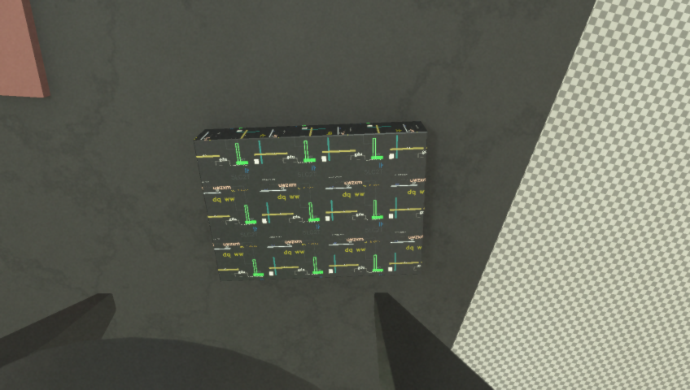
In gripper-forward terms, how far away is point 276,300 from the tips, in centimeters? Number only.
30.8
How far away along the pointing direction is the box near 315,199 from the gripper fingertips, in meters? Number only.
0.269
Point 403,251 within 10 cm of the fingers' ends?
no
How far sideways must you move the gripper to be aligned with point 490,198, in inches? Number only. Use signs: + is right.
+6.8
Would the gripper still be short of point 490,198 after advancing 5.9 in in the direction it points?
yes
